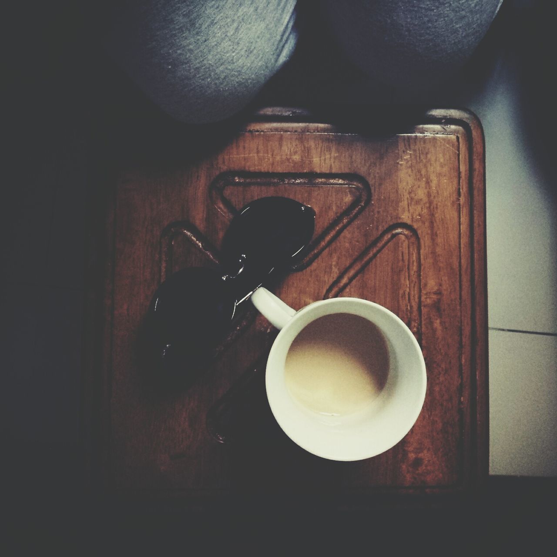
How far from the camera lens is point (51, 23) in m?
0.67

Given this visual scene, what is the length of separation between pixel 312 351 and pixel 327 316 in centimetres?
4

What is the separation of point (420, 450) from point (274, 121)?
38cm

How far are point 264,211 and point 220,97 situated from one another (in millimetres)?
118

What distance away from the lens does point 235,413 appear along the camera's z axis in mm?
431

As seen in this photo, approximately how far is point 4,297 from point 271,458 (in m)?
0.55

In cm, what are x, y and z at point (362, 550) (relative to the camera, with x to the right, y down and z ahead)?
(14, 45, 68)

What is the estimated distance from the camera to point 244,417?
1.42 ft

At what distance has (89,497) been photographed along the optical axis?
0.42 m

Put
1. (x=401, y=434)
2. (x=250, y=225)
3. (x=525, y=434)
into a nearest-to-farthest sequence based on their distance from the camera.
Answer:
1. (x=401, y=434)
2. (x=250, y=225)
3. (x=525, y=434)

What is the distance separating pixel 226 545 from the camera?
674mm

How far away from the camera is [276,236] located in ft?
1.39

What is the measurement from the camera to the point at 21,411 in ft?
2.27

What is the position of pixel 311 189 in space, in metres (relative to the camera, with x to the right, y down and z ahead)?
(0.04, -0.09, 0.43)

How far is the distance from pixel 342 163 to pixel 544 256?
47cm

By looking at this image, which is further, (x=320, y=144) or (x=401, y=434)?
(x=320, y=144)

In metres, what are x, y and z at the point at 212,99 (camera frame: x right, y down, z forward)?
(-0.06, -0.17, 0.40)

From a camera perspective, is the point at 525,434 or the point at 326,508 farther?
the point at 525,434

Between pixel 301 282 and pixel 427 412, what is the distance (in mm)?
190

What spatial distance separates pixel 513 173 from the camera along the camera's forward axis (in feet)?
2.24

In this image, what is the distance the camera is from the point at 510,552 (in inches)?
27.7

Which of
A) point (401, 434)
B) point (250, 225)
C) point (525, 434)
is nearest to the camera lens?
point (401, 434)

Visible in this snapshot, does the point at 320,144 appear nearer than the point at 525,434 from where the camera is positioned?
Yes
